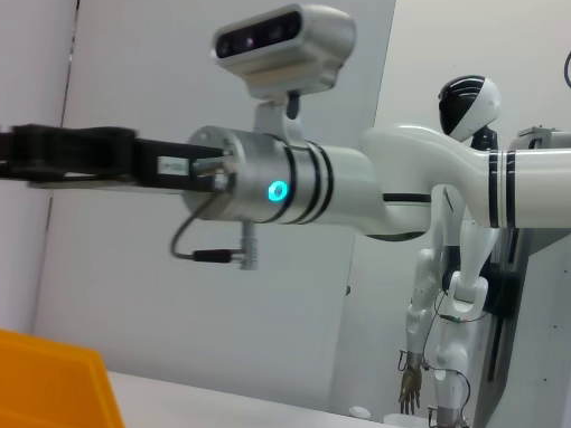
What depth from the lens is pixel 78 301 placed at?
903 millimetres

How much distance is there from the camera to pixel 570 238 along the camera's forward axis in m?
2.00

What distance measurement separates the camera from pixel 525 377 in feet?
6.68

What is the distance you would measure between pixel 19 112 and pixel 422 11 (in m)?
2.19

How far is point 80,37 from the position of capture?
2.915 ft

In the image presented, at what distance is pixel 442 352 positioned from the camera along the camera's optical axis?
6.271ft

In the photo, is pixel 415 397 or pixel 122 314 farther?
pixel 415 397

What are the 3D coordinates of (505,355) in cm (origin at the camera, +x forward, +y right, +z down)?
(204.4, 66.0, 42.8)

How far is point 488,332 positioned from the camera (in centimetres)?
206.6

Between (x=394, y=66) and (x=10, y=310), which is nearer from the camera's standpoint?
(x=10, y=310)

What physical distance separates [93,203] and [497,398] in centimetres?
156.7

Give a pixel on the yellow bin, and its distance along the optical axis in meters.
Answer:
(25,397), 0.535 meters

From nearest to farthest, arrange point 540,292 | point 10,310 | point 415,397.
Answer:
point 10,310 → point 540,292 → point 415,397

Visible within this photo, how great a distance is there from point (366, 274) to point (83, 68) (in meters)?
2.01

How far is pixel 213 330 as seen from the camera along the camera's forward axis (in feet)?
2.89

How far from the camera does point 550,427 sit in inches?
80.32

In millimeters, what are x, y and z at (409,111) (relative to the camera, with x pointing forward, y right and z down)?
(2723, 494, -412)

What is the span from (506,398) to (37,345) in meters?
1.79
